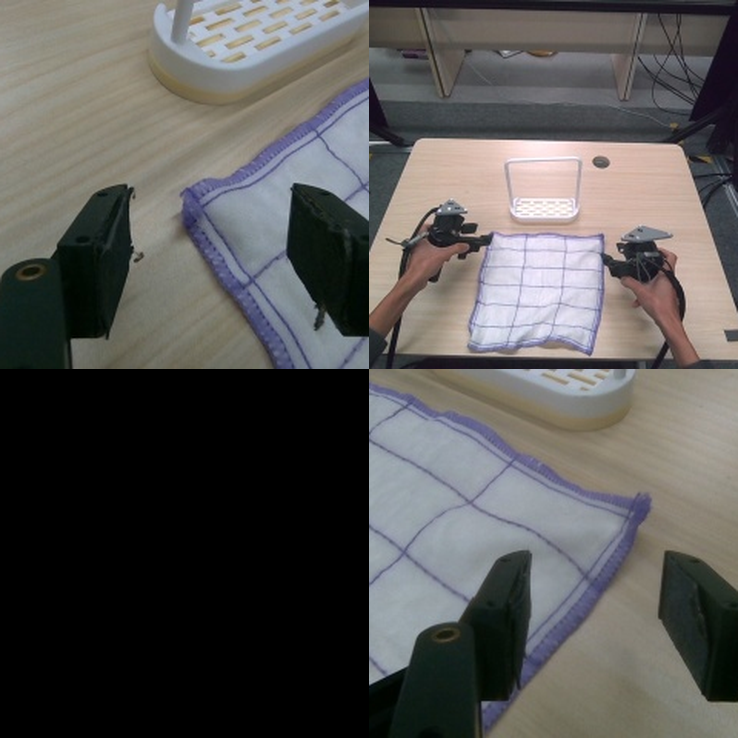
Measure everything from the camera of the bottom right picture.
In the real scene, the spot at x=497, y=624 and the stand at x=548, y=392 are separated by 17.3 cm, point to point.
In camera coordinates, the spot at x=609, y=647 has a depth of 14.5 cm.
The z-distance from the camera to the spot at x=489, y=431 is 21.9 cm.
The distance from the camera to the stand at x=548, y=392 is 20.2 cm.
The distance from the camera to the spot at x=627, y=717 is 13.2 cm.
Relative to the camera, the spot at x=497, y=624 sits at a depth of 7.1 cm.
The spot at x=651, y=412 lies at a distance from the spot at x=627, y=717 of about 18.7 cm.
